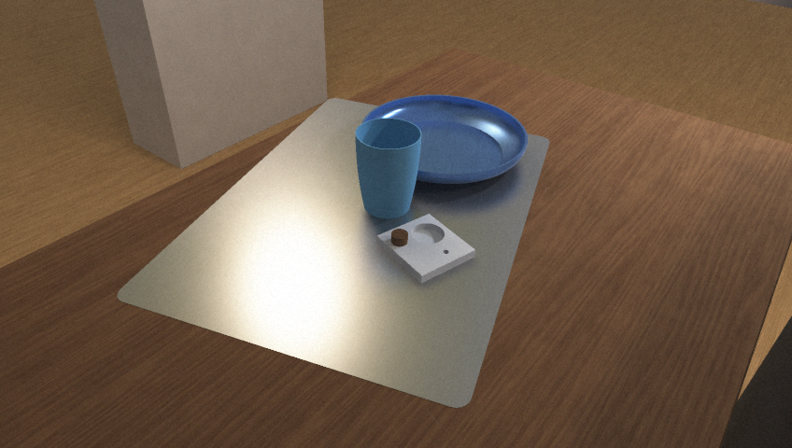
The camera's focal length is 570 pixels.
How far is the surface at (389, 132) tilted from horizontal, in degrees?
~88 deg

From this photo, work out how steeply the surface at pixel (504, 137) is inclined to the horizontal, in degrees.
~29 deg

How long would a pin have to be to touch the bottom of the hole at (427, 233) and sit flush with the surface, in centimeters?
~0.9 cm

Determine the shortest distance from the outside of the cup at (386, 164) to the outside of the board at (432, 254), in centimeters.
~2.4 cm

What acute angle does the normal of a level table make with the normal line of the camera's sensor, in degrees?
~53 deg

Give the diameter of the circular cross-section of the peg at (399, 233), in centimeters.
~1.9 cm

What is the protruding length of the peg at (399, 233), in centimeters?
~1.1 cm

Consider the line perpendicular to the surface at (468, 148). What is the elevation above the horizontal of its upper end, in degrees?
~90 deg

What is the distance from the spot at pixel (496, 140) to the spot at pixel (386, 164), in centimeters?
~28.3 cm

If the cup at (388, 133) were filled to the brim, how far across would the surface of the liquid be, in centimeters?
~7.6 cm

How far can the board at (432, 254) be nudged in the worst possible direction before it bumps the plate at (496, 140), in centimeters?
~6.1 cm

